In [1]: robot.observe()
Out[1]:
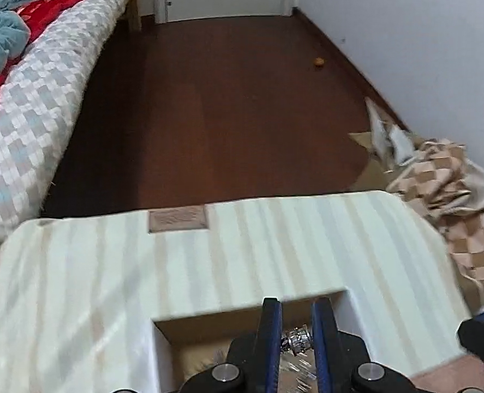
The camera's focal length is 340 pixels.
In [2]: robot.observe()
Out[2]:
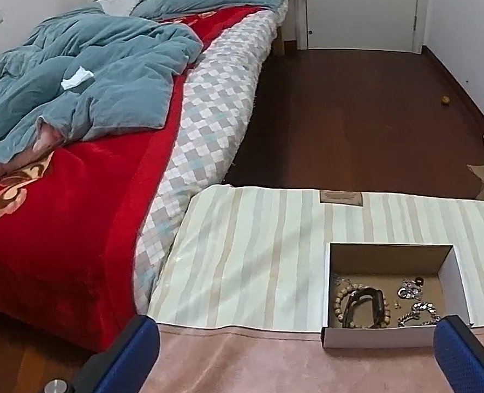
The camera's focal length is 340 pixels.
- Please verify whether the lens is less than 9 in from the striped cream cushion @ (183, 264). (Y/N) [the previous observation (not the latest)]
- N
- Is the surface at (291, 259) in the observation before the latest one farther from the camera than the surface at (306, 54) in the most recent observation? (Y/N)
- N
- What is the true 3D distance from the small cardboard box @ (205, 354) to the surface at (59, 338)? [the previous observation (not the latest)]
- ~6.6 in
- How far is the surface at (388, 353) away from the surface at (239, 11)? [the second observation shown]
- ~62.9 in
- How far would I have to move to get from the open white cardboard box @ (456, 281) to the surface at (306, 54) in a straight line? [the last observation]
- ~86.6 in
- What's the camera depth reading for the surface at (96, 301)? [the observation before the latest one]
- ~13.3 in
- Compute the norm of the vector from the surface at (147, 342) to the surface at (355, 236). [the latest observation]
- ~17.9 in
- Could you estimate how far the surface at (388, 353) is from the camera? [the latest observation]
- ~14.3 in
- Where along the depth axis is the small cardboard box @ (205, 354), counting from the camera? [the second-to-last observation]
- ~12.0 in
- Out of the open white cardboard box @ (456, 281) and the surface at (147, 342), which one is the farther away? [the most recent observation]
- the open white cardboard box @ (456, 281)
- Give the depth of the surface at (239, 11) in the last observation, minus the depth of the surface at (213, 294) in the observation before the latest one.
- 44.7 in
